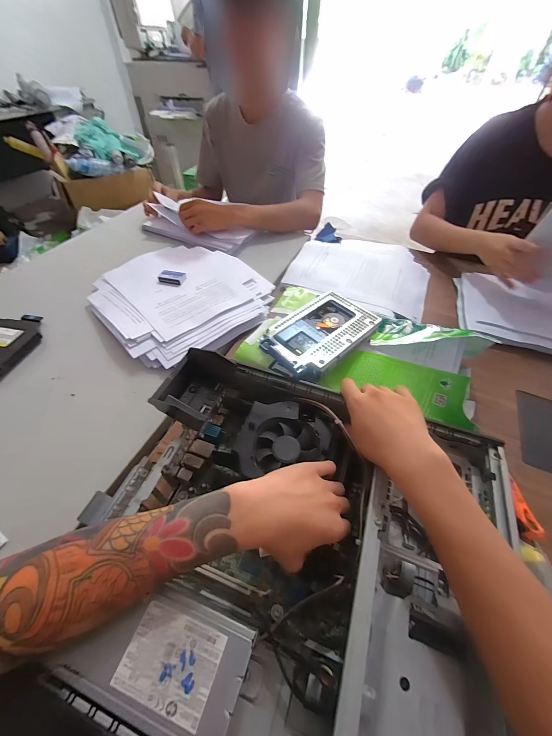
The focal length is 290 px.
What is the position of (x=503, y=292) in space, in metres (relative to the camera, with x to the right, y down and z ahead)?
(0.533, -0.177, 0.679)

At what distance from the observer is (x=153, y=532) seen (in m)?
0.235

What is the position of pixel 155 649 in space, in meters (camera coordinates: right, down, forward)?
(-0.094, 0.220, 0.227)

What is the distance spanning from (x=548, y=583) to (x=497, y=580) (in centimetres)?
17.3

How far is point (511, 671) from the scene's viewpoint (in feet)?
0.668

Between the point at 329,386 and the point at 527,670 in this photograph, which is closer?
the point at 527,670

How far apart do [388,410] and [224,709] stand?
27.5cm

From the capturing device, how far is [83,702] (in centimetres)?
21.4

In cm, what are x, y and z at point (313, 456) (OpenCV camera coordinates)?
(4.6, 10.8, 35.4)

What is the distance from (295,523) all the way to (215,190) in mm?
1233

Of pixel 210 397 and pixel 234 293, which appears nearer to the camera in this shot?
pixel 210 397

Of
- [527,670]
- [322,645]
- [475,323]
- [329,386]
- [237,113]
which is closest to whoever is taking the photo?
[527,670]

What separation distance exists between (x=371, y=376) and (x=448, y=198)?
0.705 metres

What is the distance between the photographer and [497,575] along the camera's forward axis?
0.218 meters

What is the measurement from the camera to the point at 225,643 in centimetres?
23.0

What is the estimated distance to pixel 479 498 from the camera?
334 millimetres

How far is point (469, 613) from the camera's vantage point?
0.750 ft

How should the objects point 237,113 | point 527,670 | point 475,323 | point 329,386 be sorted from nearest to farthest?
point 527,670
point 329,386
point 475,323
point 237,113

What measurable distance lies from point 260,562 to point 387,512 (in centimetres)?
15.7

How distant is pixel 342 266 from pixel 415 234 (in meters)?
0.317

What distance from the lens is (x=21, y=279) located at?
2.476ft

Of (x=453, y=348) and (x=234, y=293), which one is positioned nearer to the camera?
(x=453, y=348)

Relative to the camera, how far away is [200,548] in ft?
0.773
